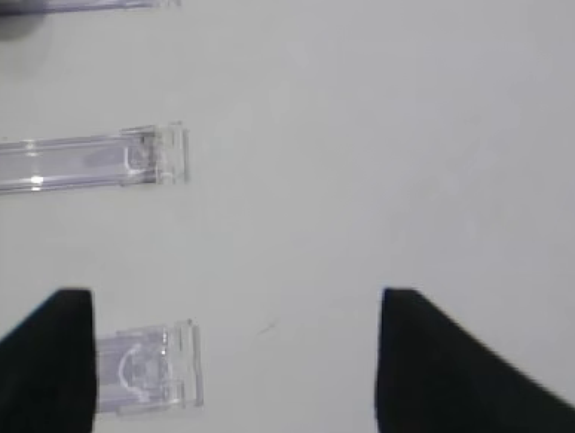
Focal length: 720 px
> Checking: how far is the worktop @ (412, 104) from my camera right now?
43.5 centimeters
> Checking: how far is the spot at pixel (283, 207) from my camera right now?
39.1 centimeters
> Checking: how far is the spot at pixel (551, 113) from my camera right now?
43.3 centimeters
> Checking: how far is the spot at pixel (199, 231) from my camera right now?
38.1 centimeters
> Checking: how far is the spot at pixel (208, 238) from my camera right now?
37.8 centimeters
